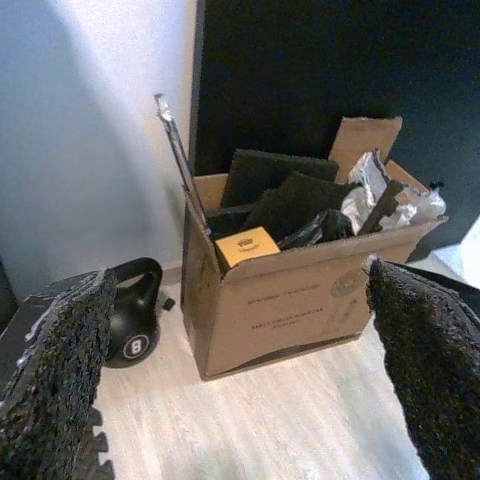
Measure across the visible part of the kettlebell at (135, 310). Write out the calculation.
True size ≈ 23.0 cm
Edges: (131, 365), (140, 258)
Size in the image = √((140 - 131)² + (365 - 258)²) = 107 px
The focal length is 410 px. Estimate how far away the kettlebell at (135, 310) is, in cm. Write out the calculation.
Depth = focal length · true size / size in the image = 410 · 23.0 / 107 = 88.1 cm
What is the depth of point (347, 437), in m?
0.800
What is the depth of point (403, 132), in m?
0.824
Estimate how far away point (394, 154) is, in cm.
85.5
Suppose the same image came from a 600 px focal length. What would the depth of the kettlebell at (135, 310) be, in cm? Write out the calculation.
Depth = focal length · true size / size in the image = 600 · 23.0 / 107 = 129.0 cm
